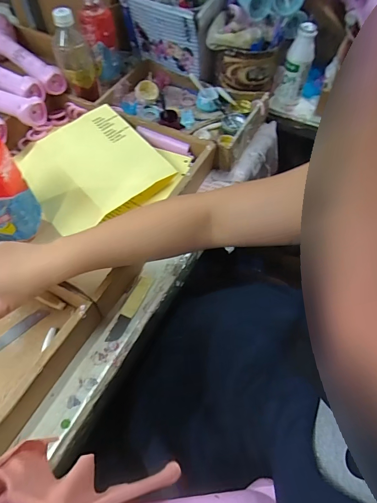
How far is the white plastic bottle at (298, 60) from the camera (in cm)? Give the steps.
Edge pixels: (312, 22), (281, 107)
True size: about 18.4 cm
Size in the image = sqrt((312 - 281)^2 + (107 - 22)^2) = 90 px
Focal length: about 350 px
Distance = focal length * true size / size in the image = 350 * 18.4 / 90 = 71.6 cm
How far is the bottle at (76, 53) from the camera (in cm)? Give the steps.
Edge pixels: (56, 7), (84, 88)
True size: about 16.0 cm
Size in the image = sqrt((84 - 56)^2 + (88 - 7)^2) = 86 px
Distance = focal length * true size / size in the image = 350 * 16.0 / 86 = 65.1 cm
